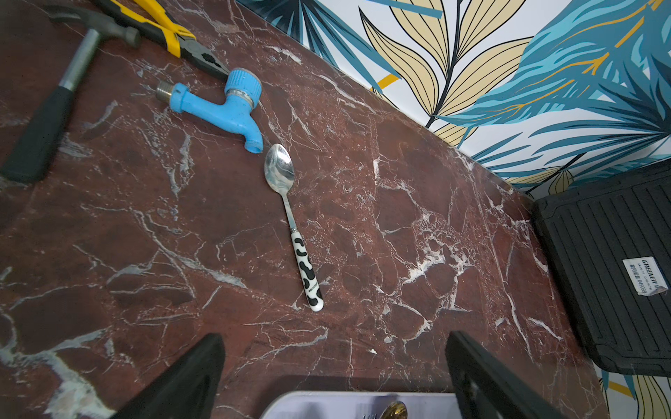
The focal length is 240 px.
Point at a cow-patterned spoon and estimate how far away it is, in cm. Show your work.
Position in the image: (290, 224)
Edge pixels: (273, 144), (309, 305)
Size in pixels = √((309 − 273)² + (305 − 144)²) = 165 px
True size ≈ 17.2 cm
Distance = focal length × true size / size in pixels = 240 × 17.2 / 165 = 25.0 cm
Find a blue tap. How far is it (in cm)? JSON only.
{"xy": [225, 104], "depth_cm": 25.9}
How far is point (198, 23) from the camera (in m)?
0.304
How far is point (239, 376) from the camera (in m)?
0.203
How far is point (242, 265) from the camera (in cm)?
23.4
